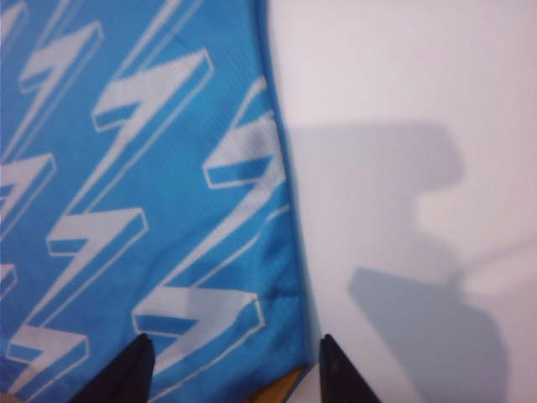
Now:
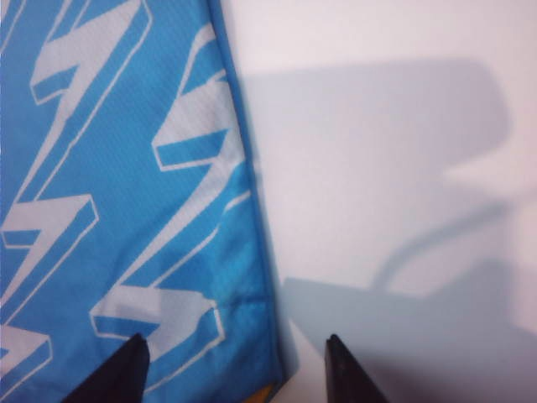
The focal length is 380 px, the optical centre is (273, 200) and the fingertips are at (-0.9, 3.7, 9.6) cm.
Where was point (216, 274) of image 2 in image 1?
[258, 272]
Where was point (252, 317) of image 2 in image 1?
[288, 309]
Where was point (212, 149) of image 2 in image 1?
[258, 171]
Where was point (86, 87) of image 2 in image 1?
[146, 119]
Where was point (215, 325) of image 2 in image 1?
[256, 314]
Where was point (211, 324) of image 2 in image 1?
[253, 314]
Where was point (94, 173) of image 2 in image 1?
[146, 189]
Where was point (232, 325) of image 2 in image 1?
[271, 314]
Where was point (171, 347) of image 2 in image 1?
[209, 339]
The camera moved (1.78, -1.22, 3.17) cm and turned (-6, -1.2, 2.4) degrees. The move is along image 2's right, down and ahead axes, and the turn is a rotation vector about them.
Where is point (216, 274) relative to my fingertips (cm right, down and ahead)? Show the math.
In image 1: (258, 272)
Lens distortion: small
With the camera's turn undone = (258, 272) rotated by (6, 1.2, -2.4) degrees = (268, 232)
Shift in x = 268 - 216 = 52 px
Pixels from centre = 268 - 273 = -5 px
Depth = (focal length * move right - pixels from centre * move ahead) / shift = (380 * 1.78 - (-5) * 3.17) / 52 = (676.4 - (-15.85)) / 52 = 692.25 / 52 = 13.3 cm
Right of the camera = (x - centre x) * depth / focal length = (216 - 273) * 13.3 / 380 = -2.0 cm
Down from the camera = (y - centre y) * depth / focal length = (274 - 200) * 13.3 / 380 = 2.6 cm
Offset = (right, down, depth) - fingertips = (-2.0, 2.6, 13.3) - (-0.9, 3.7, 9.6) = (-1.1, -1.1, 3.7) cm
If I closed now, would that point be between the fingertips? no
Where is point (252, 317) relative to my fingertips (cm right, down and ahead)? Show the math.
In image 1: (288, 309)
Lens distortion: small
With the camera's turn undone = (288, 309) rotated by (6, 1.2, -2.4) degrees = (299, 266)
Shift in y = 266 - 317 = -51 px
Pixels from centre = 266 - 200 = 66 px
Depth = (focal length * move down - pixels from centre * move ahead) / shift = (380 * (-1.22) - 66 * 3.17) / (-51) = (-463.6 - 209.22) / (-51) = -672.82 / (-51) = 13.2 cm
Right of the camera = (x - centre x) * depth / focal length = (252 - 273) * 13.2 / 380 = -0.7 cm
Down from the camera = (y - centre y) * depth / focal length = (317 - 200) * 13.2 / 380 = 4.1 cm
Offset = (right, down, depth) - fingertips = (-0.7, 4.1, 13.2) - (-0.9, 3.7, 9.6) = (0.2, 0.4, 3.6) cm
If I closed now, would that point be between the fingertips? no
